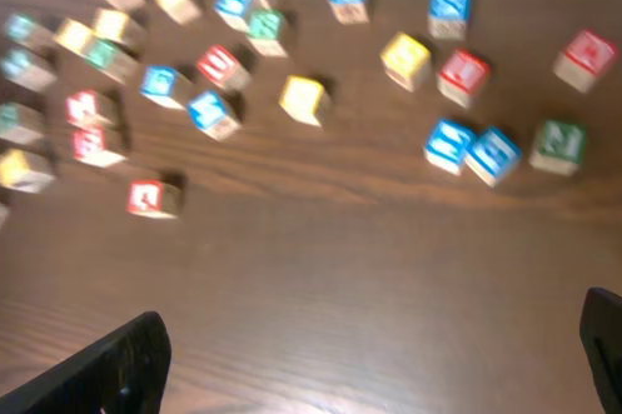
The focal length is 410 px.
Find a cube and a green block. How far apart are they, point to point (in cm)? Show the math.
Cube: pixel (586, 59), depth ≈ 31.8 cm
Green block: pixel (561, 138), depth ≈ 30.9 cm
Difference in the image plane ≈ 6.8 cm
Depth difference = 31.8 - 30.9 = 0.9 cm
Straight-line distance = √(difference in the image plane² + depth difference²) = √(6.8² + 0.9²) = 6.9 cm
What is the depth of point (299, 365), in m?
0.339
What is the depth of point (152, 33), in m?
0.450
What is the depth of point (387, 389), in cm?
32.2
